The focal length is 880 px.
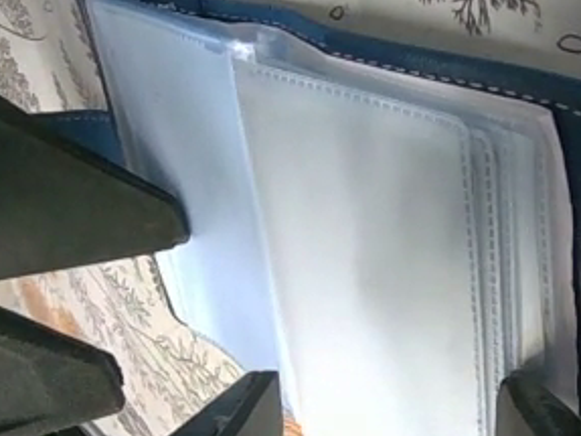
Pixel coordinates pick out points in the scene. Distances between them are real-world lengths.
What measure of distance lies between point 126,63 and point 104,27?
0.011 metres

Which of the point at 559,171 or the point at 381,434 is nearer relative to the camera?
the point at 559,171

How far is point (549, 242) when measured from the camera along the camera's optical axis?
12.3cm

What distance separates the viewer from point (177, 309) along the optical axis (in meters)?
0.263

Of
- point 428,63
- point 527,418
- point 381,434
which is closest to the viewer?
point 527,418

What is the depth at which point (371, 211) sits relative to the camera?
0.153 meters

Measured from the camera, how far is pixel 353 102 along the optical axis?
145mm

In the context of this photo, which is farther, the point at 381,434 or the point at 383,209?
the point at 381,434

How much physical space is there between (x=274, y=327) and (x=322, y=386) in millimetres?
19

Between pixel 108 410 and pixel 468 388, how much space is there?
0.067m

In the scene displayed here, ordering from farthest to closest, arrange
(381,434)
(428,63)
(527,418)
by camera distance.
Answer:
(381,434)
(428,63)
(527,418)

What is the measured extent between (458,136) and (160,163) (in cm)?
10.8

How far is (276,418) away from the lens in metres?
0.139

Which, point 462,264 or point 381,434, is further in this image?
point 381,434

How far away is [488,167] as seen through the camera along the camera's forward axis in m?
0.126

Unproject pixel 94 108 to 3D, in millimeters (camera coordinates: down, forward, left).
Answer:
(-31, 262, 55)

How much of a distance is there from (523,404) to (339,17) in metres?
0.075

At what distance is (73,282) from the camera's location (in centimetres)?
35.4

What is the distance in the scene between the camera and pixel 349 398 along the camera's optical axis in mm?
186

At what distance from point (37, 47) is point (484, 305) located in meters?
0.188

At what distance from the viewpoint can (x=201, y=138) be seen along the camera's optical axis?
195 millimetres

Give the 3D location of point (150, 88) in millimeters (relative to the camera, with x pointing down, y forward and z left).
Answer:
(-29, 206, 31)

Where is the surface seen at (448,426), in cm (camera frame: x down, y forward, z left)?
(3.9, 16.1, -3.0)
